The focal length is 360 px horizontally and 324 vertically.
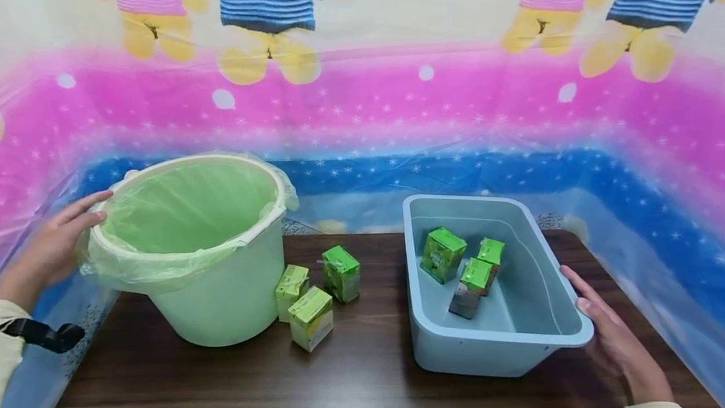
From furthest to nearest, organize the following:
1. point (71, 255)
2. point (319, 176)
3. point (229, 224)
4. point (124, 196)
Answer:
point (319, 176), point (229, 224), point (124, 196), point (71, 255)

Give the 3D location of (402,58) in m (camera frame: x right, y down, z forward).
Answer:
(0.069, -0.281, 0.631)

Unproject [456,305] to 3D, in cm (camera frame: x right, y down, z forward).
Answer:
(16.9, 20.5, 66.3)

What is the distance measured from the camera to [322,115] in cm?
66.0

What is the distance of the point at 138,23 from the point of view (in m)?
0.525

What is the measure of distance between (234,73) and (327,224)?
0.409 meters

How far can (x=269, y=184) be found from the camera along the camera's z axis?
1.852 ft

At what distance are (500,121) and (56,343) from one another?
2.566 ft

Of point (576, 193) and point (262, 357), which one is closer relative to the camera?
point (262, 357)

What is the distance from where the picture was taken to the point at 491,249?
2.224 ft

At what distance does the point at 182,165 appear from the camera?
57.1cm

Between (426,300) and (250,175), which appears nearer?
(250,175)

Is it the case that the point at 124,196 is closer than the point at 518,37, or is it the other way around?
the point at 124,196

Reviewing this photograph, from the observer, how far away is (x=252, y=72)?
1.922 feet

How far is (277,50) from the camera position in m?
0.572

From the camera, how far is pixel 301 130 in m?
0.668

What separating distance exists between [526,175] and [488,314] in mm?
341

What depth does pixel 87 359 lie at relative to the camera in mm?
557

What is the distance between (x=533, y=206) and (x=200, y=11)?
795 millimetres

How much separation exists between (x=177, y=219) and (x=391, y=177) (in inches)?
17.03

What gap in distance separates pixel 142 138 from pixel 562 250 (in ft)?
3.144

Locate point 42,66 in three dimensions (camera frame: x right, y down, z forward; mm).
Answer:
(-491, -235, 513)

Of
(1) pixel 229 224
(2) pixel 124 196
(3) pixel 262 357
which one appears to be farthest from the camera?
(1) pixel 229 224
